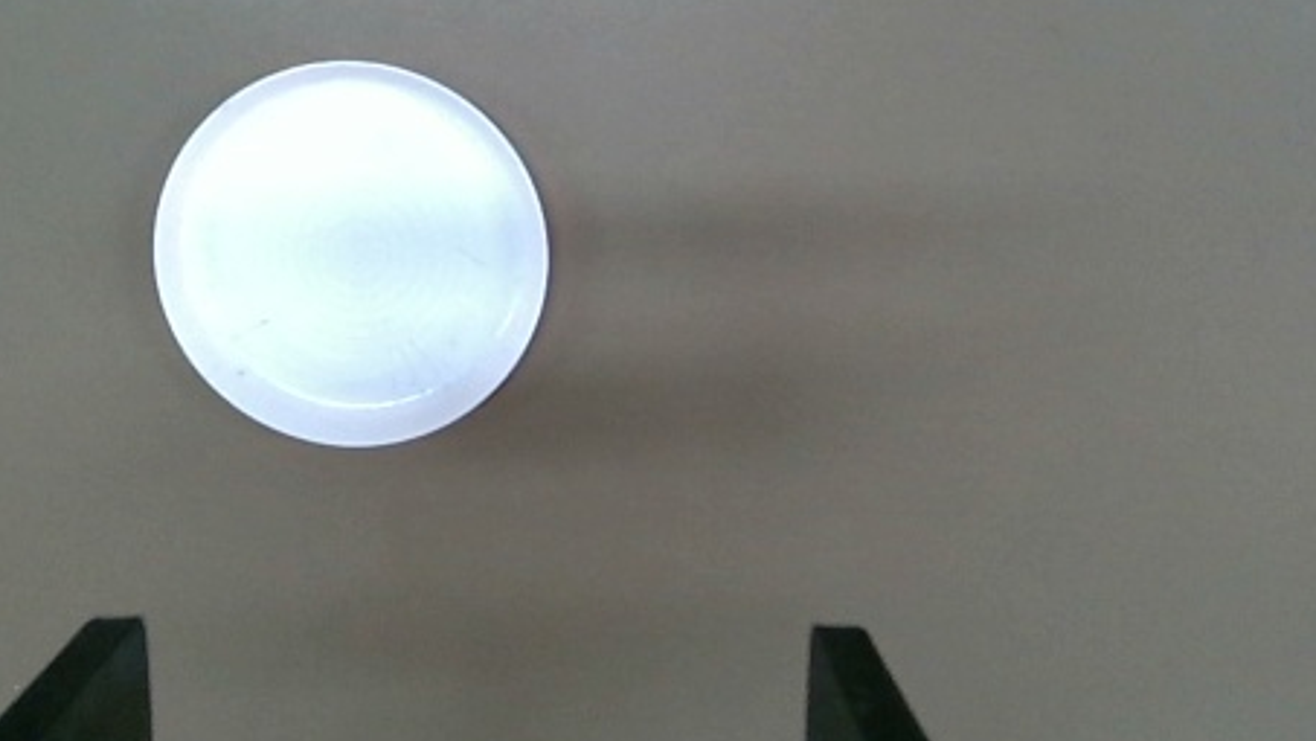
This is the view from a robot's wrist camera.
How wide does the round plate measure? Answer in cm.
About 18.6 cm across.
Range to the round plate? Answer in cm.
Looks like 54.3 cm.
